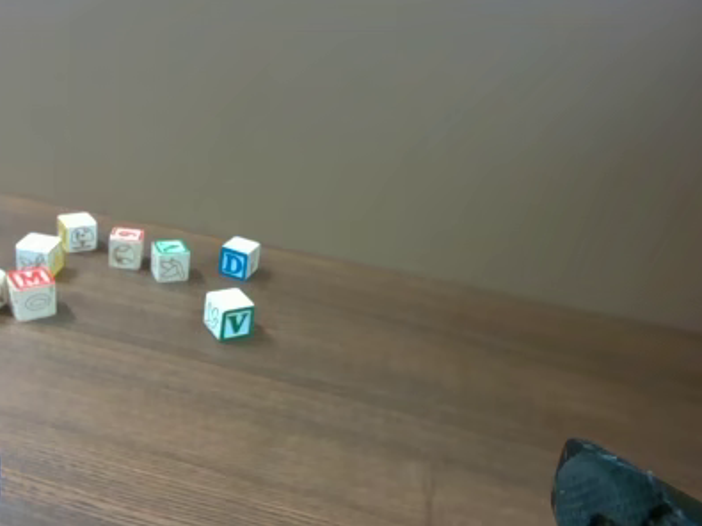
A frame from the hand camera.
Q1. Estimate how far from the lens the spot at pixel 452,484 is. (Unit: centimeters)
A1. ~36.9 centimeters

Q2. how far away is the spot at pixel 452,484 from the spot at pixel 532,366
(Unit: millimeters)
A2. ~180 millimeters

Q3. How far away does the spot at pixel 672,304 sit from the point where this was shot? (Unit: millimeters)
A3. ~641 millimeters

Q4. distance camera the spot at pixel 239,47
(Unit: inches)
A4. ~21.7 inches

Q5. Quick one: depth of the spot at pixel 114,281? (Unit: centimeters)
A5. ~50.0 centimeters

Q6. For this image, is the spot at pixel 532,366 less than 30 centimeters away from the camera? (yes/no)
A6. no

